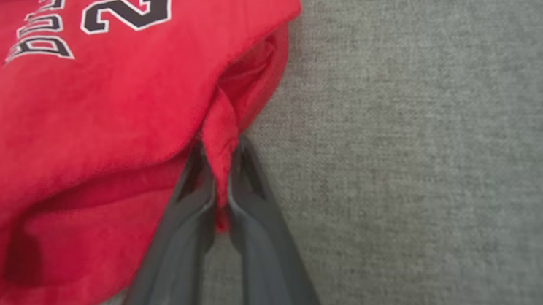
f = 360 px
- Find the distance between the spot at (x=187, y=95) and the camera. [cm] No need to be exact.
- Approximately 9 cm.
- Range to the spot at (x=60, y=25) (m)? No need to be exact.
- 0.10 m.
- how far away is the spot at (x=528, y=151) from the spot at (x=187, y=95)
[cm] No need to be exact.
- Approximately 8 cm.
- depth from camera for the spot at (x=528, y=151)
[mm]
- The depth is 80 mm.
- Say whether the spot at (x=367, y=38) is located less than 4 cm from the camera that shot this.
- no
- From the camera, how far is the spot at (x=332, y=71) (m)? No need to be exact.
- 0.09 m.
